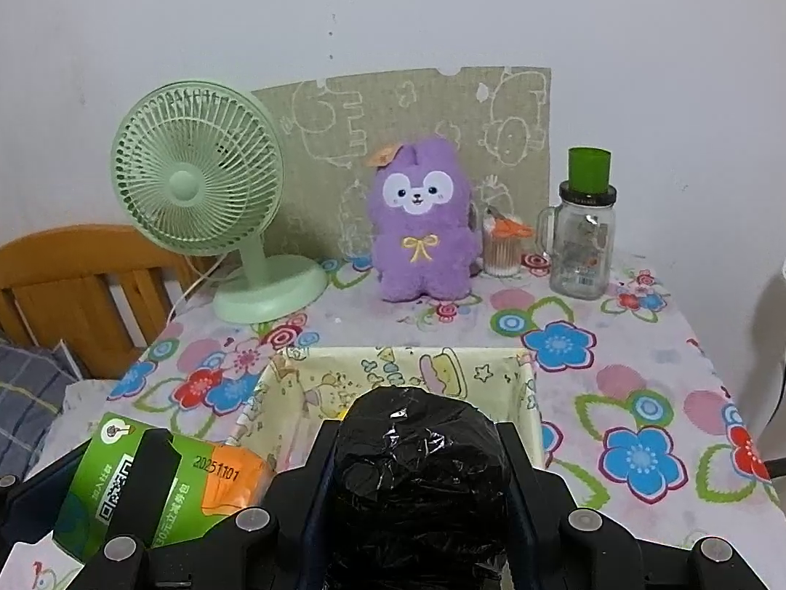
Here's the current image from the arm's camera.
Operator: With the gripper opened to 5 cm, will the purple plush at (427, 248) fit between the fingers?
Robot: No.
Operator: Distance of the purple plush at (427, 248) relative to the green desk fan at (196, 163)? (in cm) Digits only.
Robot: 29.1
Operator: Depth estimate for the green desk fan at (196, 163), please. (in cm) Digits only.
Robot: 40.8
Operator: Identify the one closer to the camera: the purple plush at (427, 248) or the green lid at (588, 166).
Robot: green lid
